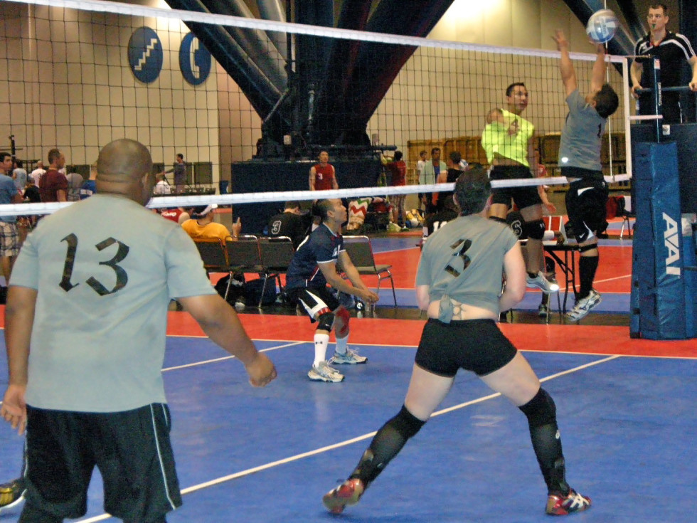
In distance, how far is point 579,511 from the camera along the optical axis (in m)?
4.14

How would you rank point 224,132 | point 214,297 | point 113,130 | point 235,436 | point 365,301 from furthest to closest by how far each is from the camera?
point 224,132 > point 113,130 > point 365,301 > point 235,436 > point 214,297

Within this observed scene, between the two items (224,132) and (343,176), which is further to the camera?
(224,132)

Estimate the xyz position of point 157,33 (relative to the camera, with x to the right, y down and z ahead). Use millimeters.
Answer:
(-5419, -6458, 28297)

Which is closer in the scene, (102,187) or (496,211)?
(102,187)

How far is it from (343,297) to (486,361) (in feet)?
22.0

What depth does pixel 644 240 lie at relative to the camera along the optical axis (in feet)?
26.8

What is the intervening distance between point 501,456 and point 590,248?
3270 millimetres

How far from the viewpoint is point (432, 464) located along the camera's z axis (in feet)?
16.2

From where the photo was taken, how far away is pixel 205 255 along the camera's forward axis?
36.0ft

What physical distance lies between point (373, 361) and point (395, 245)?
1018cm

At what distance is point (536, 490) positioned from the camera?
4477 millimetres

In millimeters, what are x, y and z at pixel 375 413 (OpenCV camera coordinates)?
(163, 928, 6082)

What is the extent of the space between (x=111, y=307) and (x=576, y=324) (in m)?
7.22

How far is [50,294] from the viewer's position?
2.86m

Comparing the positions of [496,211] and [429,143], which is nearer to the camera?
[496,211]

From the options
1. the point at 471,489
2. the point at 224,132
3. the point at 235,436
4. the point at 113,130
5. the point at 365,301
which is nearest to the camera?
the point at 471,489

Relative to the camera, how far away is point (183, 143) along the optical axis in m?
30.0

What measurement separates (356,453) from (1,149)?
21173 millimetres

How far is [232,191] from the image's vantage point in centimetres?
1925

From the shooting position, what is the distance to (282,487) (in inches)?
181

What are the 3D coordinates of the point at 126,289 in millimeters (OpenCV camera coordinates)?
(-629, 81, 2824)

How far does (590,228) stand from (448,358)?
13.1ft
